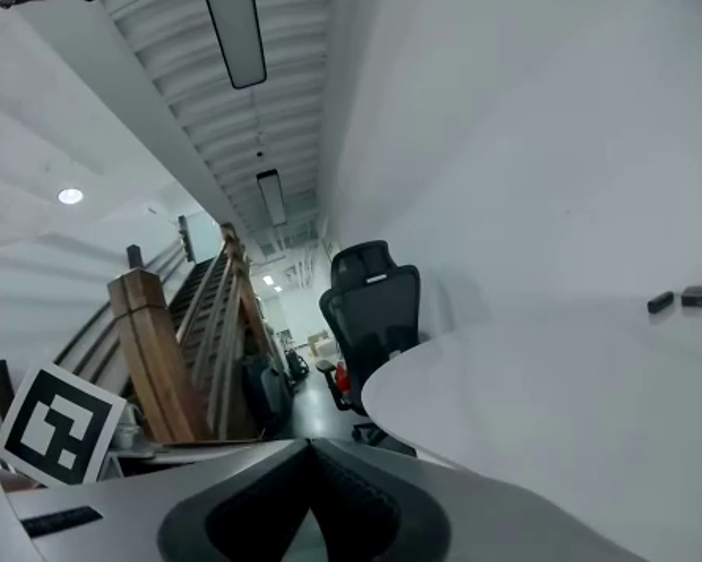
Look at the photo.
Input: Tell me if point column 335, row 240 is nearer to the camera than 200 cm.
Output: No
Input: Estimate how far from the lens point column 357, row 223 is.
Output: 219 cm, roughly.
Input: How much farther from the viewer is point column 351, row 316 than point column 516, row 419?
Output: I'd say 86 cm.
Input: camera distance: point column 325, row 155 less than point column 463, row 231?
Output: No
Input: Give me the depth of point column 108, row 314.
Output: Its depth is about 175 cm.
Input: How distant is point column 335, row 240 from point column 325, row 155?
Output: Around 117 cm.
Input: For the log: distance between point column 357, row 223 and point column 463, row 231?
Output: ~135 cm
